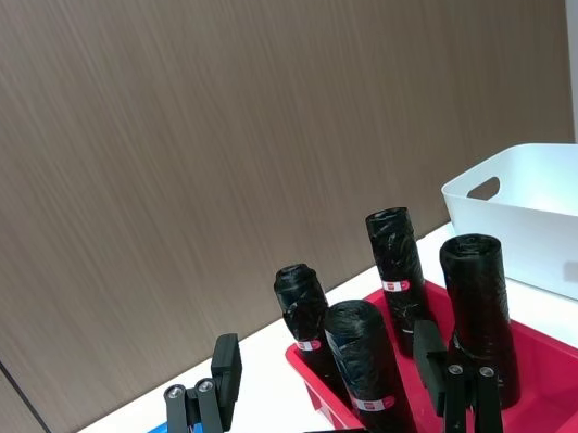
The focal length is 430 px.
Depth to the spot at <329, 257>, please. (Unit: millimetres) approx. 646 mm
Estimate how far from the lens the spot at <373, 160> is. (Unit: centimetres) approx. 64.2 cm
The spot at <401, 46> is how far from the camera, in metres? approx. 0.619 m
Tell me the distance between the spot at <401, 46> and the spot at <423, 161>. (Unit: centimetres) approx. 18.3 cm
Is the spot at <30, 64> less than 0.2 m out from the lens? no
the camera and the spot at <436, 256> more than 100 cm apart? no
